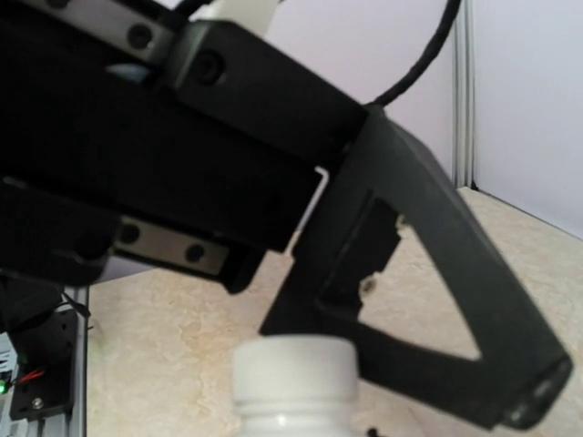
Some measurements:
Which is farther out, the point at (x=322, y=351) or the point at (x=362, y=212)? -> The point at (x=362, y=212)
Report the depth value at the point at (x=421, y=30). A rough figure will do. -> Around 79 centimeters
I want the one farther from the camera, the point at (x=476, y=208) or the point at (x=475, y=353). -> The point at (x=476, y=208)
How far does the camera sit from the point at (x=315, y=418)? A rough figure will do. -> Around 7 centimeters
Camera distance of the point at (x=578, y=225)? A rough figure will do. -> Around 68 centimeters
